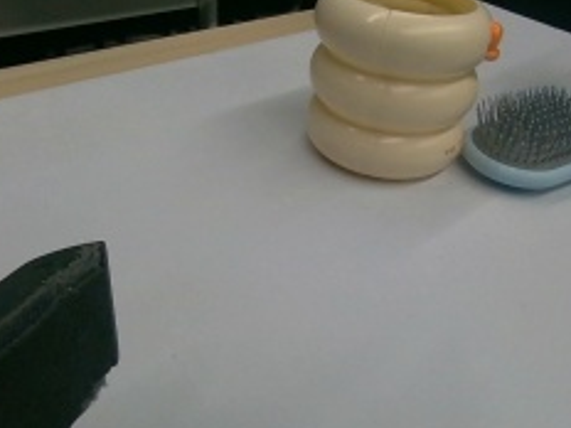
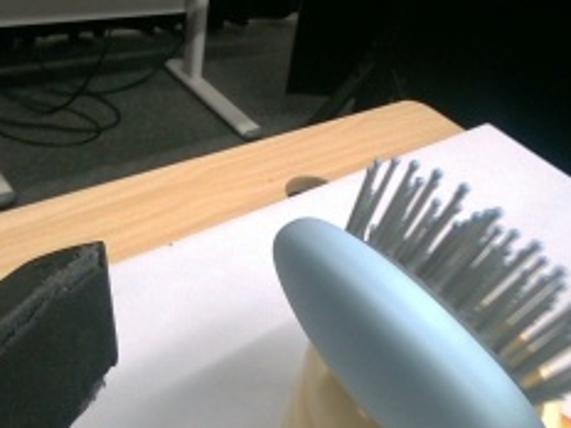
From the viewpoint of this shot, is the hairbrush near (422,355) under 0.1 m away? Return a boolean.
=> true
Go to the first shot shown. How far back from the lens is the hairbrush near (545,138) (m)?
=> 0.332
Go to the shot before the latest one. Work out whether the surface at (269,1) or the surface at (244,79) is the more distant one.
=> surface at (269,1)
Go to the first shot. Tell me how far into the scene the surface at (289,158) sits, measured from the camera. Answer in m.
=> 0.341
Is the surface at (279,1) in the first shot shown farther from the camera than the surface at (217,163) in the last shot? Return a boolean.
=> true
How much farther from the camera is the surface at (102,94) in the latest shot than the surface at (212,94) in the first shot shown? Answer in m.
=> 1.298
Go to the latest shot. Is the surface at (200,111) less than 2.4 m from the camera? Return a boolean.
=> true
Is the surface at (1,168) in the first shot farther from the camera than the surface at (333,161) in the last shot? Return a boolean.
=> false
